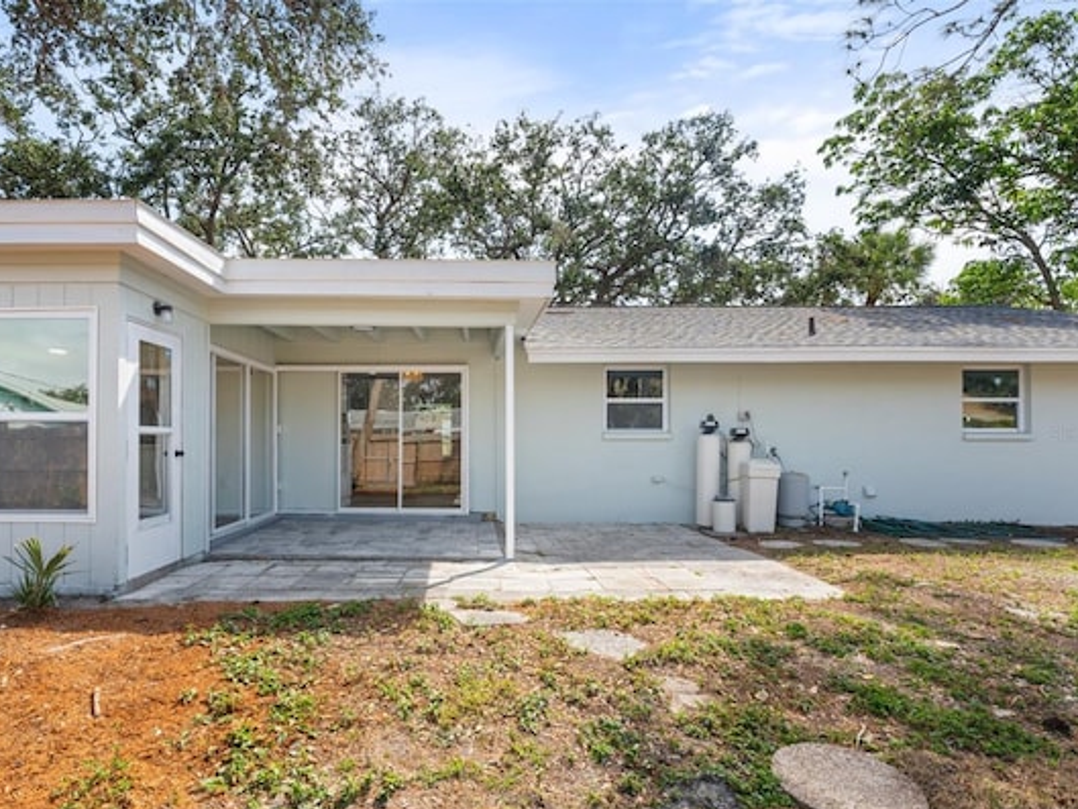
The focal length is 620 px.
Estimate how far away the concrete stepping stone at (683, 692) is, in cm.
316.7
